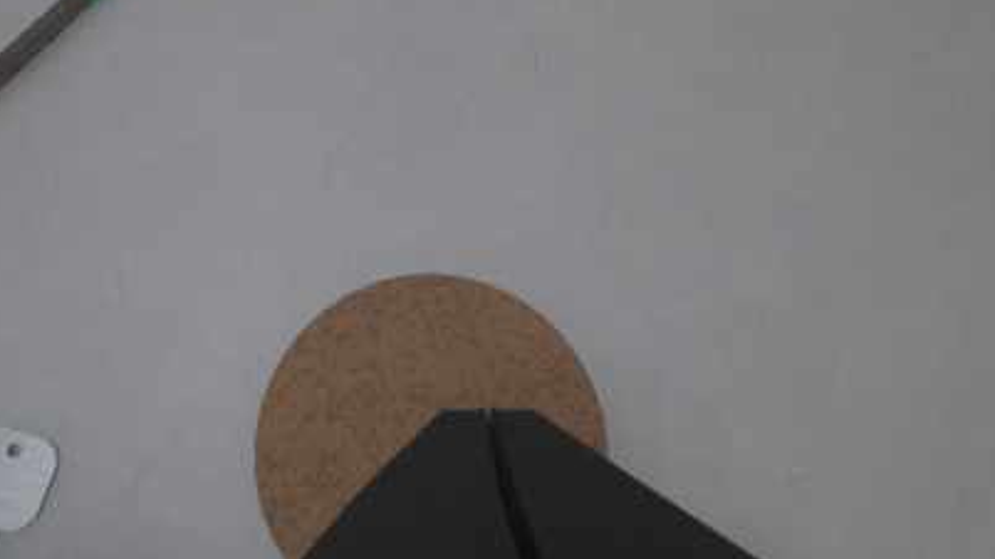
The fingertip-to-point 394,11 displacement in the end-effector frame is 0.020m to the left, 0.073m up and 0.156m forward.
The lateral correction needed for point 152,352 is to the left.
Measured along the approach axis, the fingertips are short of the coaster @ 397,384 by 0.067m.
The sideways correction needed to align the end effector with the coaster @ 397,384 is 0.019m to the left.
